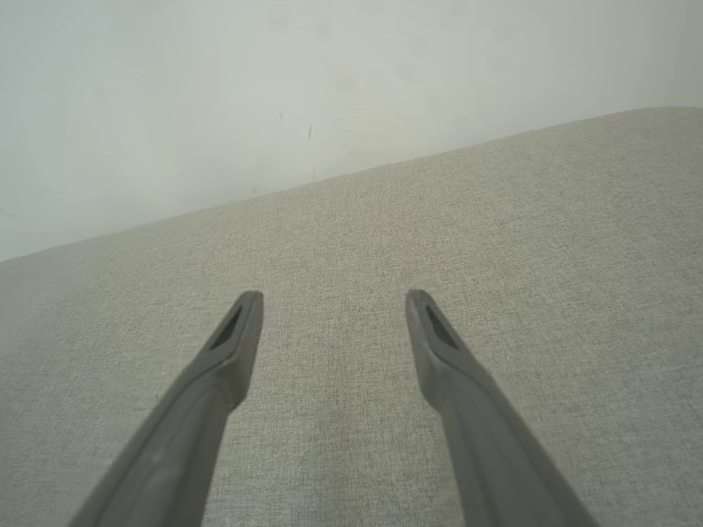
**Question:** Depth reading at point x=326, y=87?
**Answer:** ~47.8 centimeters

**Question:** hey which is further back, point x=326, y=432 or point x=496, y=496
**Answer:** point x=326, y=432

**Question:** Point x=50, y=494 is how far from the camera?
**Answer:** ~18.6 centimeters

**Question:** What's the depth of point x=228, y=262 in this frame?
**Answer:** ~29.9 centimeters

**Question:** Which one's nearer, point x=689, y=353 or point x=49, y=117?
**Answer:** point x=689, y=353

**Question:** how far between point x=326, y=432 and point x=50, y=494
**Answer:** ~15.8 centimeters

